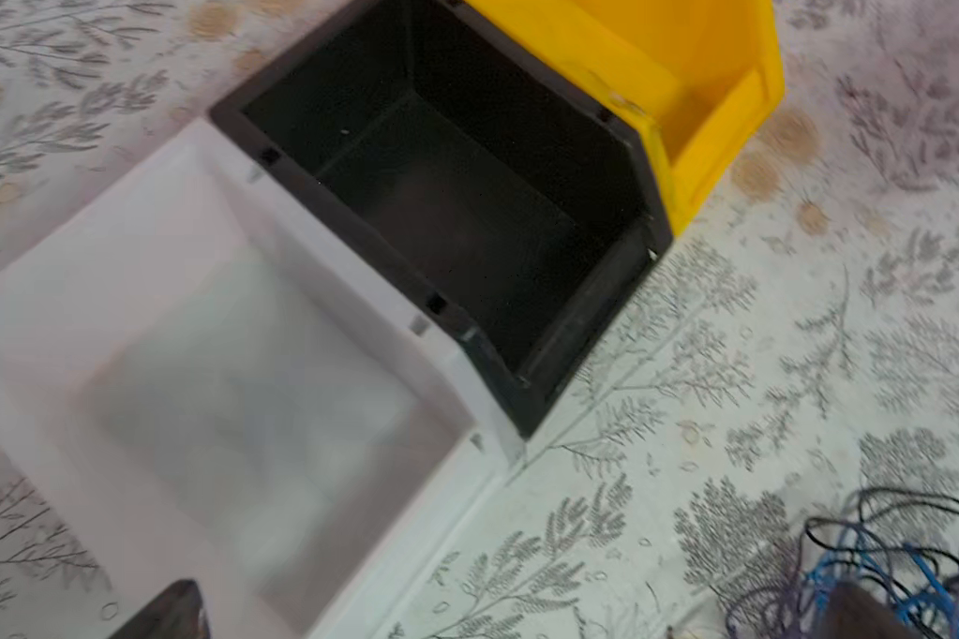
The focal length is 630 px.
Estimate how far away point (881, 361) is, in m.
0.34
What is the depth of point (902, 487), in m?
0.31
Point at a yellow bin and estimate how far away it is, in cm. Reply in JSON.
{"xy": [629, 3], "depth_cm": 38.4}
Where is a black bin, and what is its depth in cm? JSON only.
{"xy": [479, 178], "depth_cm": 35.0}
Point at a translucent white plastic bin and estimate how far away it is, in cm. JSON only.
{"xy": [235, 408], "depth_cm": 28.7}
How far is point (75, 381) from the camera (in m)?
0.28
